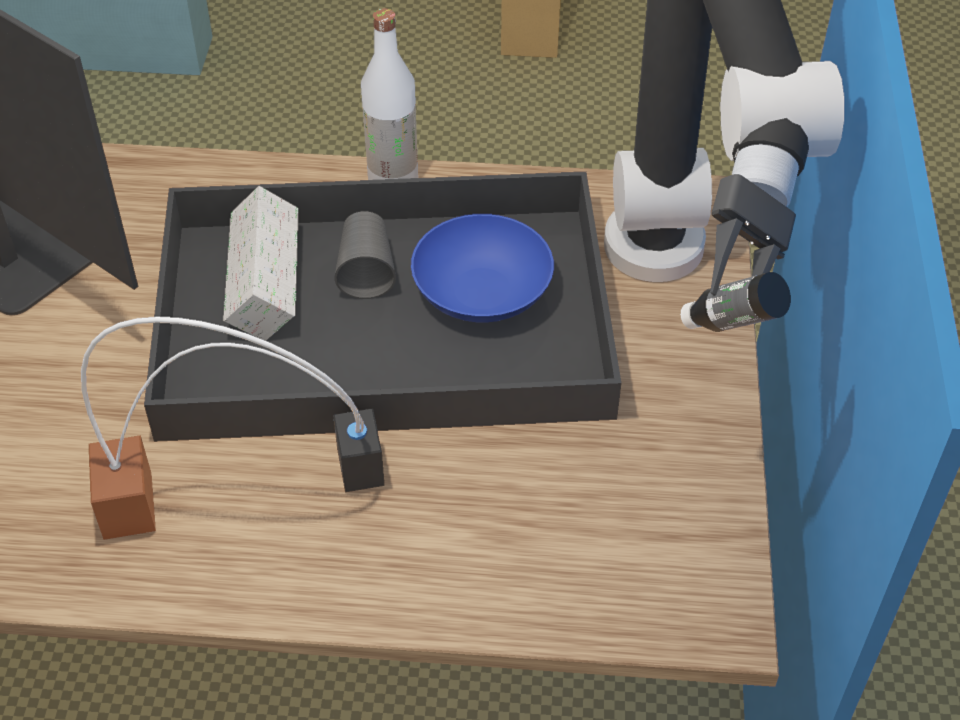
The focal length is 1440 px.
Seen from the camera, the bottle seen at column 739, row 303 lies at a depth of 5 ft.
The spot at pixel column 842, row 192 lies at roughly 6 ft from the camera.
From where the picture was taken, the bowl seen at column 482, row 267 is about 7 ft away.
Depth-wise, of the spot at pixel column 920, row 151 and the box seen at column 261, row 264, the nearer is the spot at pixel column 920, row 151.
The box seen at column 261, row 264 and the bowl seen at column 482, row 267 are 1 ft apart.
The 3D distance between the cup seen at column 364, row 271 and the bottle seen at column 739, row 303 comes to 2 ft.
